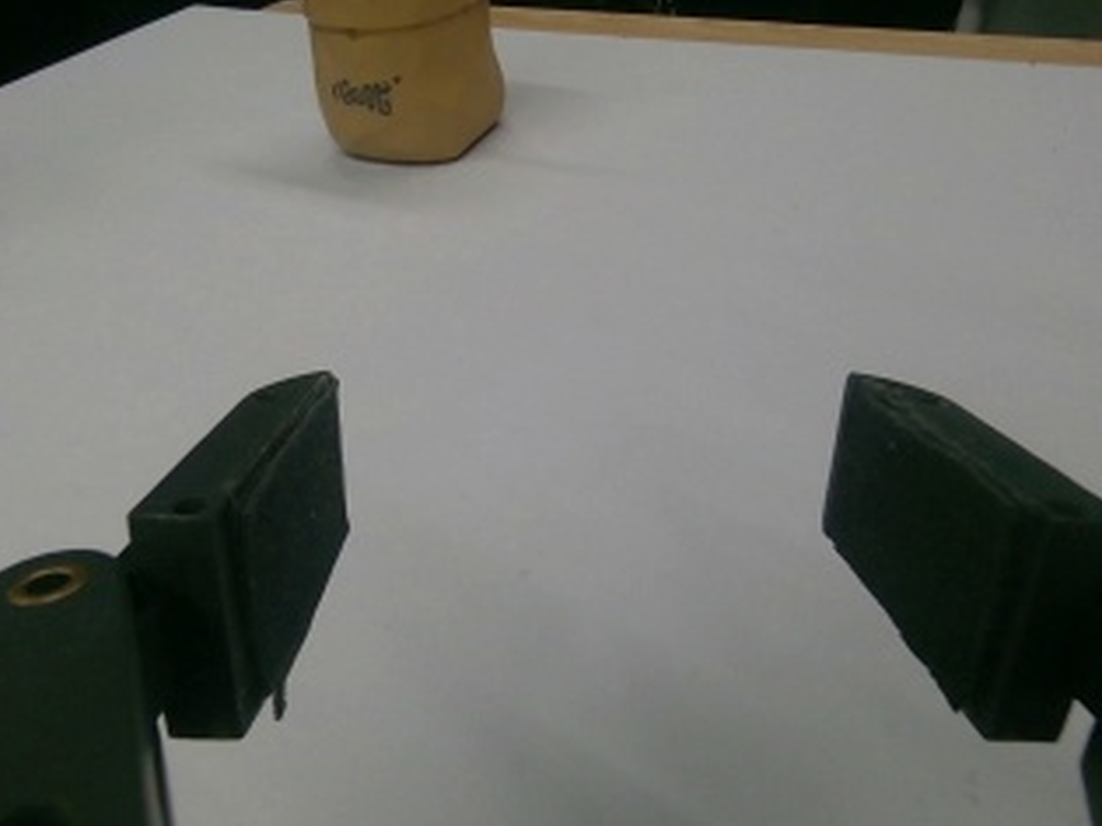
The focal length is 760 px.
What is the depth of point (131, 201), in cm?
35.4
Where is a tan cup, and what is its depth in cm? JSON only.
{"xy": [407, 71], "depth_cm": 30.7}
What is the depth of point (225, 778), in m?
0.146
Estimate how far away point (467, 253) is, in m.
0.276
